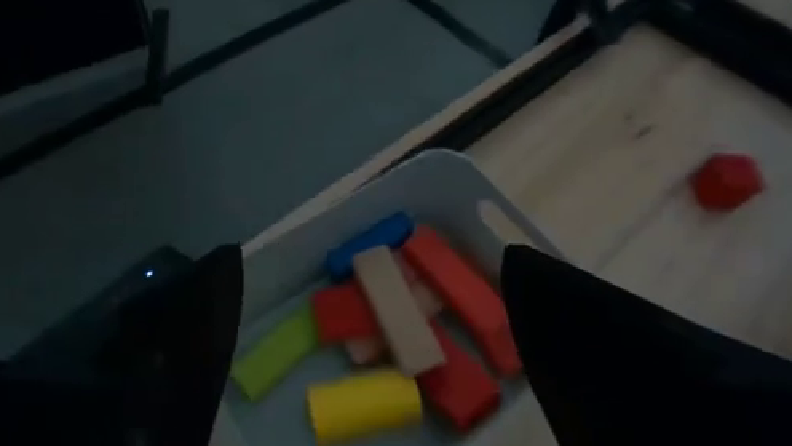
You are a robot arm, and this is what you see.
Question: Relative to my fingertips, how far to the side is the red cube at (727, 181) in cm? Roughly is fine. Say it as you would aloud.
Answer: Right: twenty-eight centimetres.

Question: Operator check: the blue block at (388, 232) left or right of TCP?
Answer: Right.

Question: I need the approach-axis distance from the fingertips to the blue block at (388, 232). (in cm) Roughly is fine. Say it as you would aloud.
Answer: Twenty-one centimetres.

